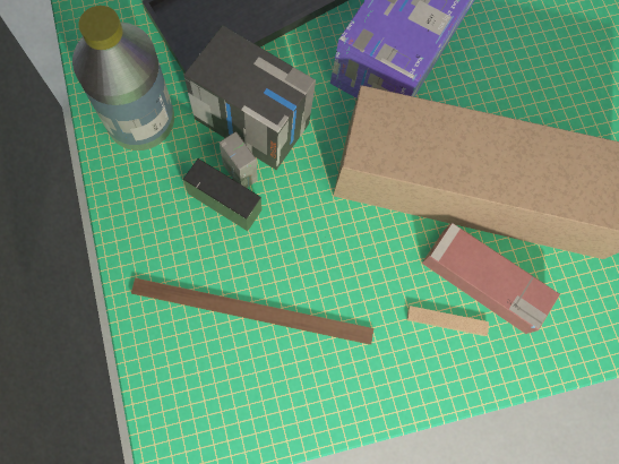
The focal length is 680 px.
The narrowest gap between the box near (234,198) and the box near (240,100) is 4.1 cm.
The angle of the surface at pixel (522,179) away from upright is 90 degrees.
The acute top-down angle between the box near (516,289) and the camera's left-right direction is 35 degrees.
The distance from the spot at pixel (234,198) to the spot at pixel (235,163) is 3.1 cm.
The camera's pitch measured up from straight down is 15 degrees.
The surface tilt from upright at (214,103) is 0 degrees.
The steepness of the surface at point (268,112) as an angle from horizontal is 0 degrees.
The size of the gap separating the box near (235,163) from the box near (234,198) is 0.6 cm.
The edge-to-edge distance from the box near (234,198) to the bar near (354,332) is 6.4 cm.
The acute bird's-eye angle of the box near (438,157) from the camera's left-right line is 13 degrees.
